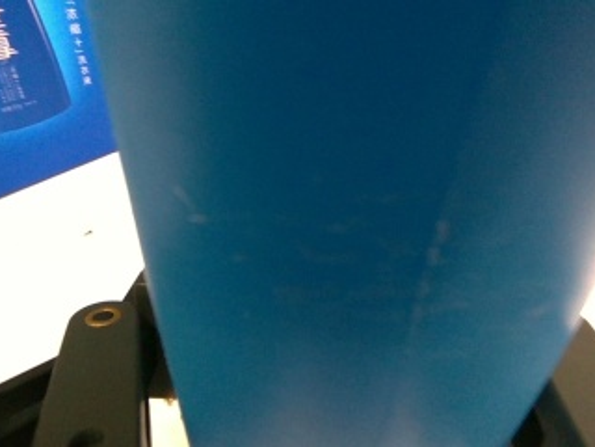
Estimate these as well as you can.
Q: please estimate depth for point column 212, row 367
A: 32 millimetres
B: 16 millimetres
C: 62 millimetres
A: C
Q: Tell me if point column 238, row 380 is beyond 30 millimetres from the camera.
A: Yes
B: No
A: A
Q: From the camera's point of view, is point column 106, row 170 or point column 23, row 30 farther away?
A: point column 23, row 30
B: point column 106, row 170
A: B
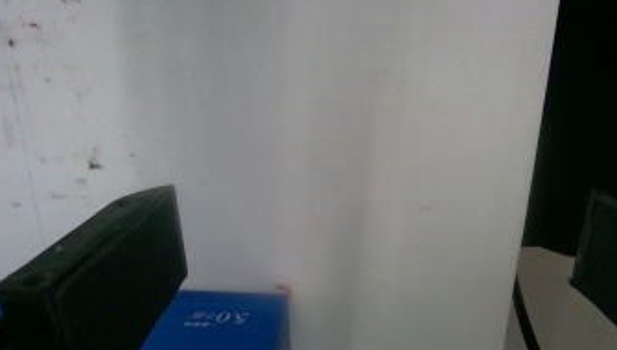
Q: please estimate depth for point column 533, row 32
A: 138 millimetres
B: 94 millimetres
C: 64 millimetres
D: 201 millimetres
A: D
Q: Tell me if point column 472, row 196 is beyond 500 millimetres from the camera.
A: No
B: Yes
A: A
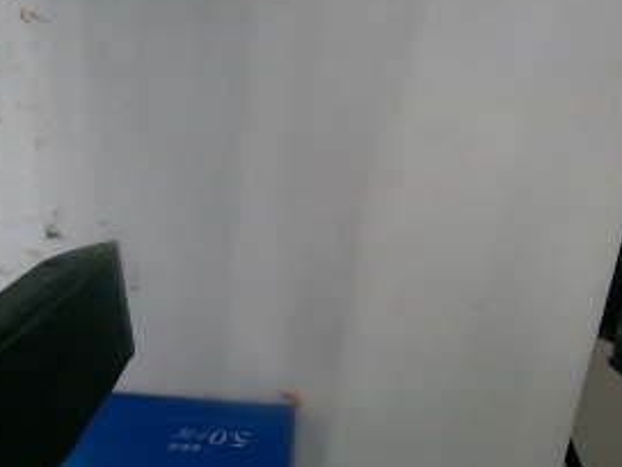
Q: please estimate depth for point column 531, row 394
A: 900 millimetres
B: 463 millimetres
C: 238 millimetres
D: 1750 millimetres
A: C
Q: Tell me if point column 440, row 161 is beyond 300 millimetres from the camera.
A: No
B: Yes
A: A
